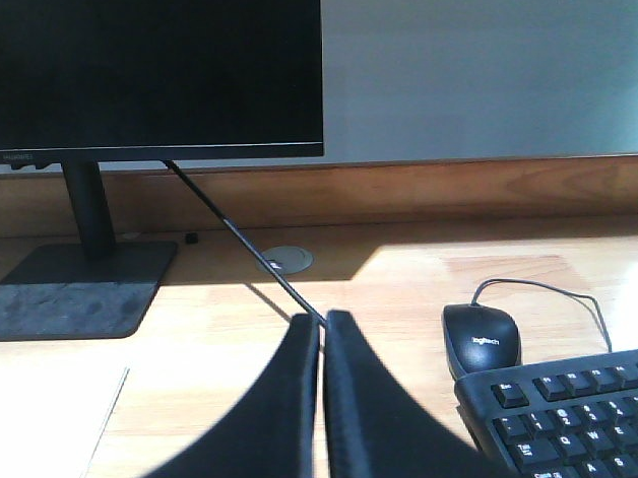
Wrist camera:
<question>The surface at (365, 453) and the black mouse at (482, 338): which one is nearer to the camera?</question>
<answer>the surface at (365, 453)</answer>
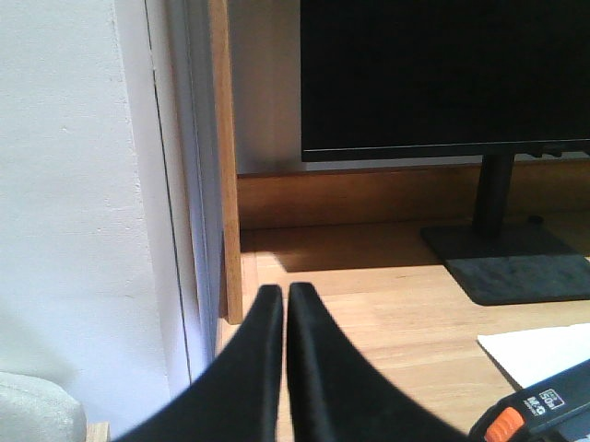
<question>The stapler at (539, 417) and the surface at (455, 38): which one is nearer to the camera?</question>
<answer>the stapler at (539, 417)</answer>
